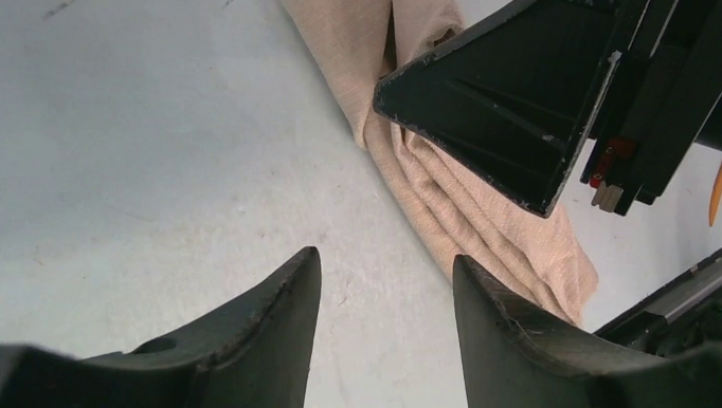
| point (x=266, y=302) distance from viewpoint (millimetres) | 100 |
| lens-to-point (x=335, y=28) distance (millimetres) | 203 |
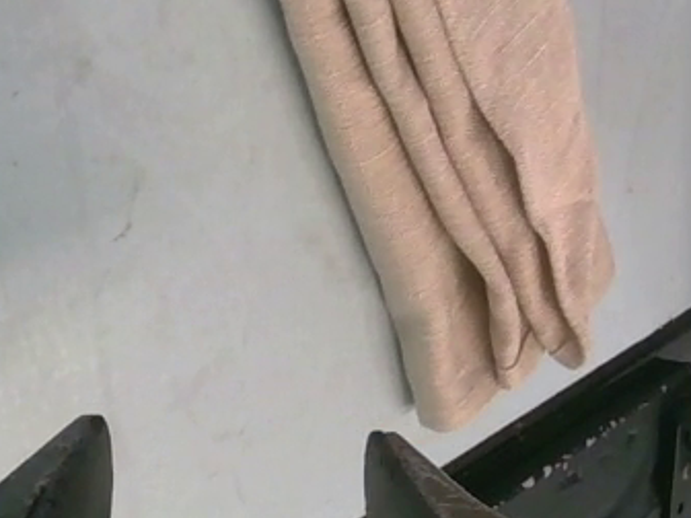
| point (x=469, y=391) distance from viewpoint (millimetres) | 281 |
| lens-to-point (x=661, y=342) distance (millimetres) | 437 |
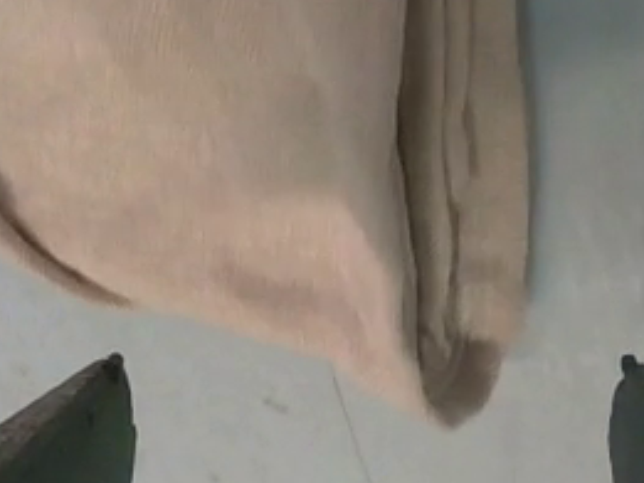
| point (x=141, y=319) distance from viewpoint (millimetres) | 237 |
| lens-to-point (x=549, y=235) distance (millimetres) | 162 |
